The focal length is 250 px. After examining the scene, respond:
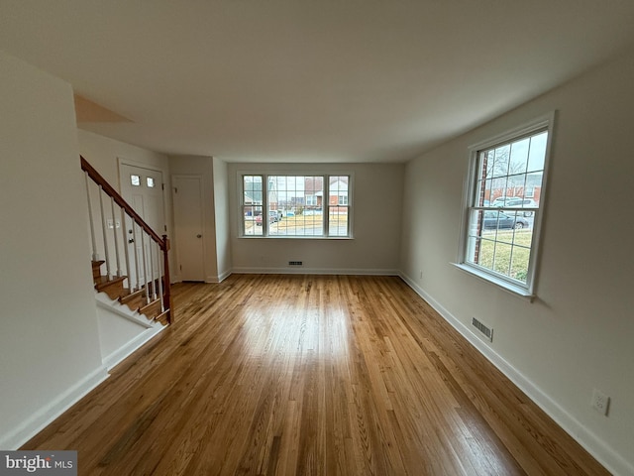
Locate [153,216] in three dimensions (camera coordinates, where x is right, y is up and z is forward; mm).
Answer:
(-2731, 355, 4164)

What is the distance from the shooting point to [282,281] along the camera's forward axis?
496 cm

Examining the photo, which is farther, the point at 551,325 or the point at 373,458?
the point at 551,325

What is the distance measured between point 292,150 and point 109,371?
3.35 meters

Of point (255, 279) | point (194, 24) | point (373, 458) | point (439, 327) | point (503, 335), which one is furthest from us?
point (255, 279)

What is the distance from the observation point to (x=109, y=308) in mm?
2219

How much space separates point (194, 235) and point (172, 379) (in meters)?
3.10

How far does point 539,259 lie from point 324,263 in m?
3.88

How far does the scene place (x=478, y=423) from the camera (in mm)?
1688

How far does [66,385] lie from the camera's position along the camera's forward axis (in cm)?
179

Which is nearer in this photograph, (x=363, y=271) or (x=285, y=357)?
(x=285, y=357)

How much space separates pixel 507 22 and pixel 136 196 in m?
4.52

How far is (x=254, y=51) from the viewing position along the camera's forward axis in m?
1.40

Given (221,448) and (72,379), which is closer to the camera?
(221,448)

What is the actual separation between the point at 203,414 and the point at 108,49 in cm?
234

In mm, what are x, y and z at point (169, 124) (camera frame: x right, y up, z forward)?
(-1578, 1217, 2682)

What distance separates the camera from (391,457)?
1454 mm

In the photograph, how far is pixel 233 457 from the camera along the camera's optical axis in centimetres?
145

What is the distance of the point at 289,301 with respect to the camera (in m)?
3.86

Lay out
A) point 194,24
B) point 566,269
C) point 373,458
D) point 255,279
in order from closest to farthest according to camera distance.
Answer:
1. point 194,24
2. point 373,458
3. point 566,269
4. point 255,279

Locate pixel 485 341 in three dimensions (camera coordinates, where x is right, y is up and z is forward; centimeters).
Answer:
(168, -103, 249)

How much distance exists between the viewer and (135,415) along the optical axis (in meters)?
1.74

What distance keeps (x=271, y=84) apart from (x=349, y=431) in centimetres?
240
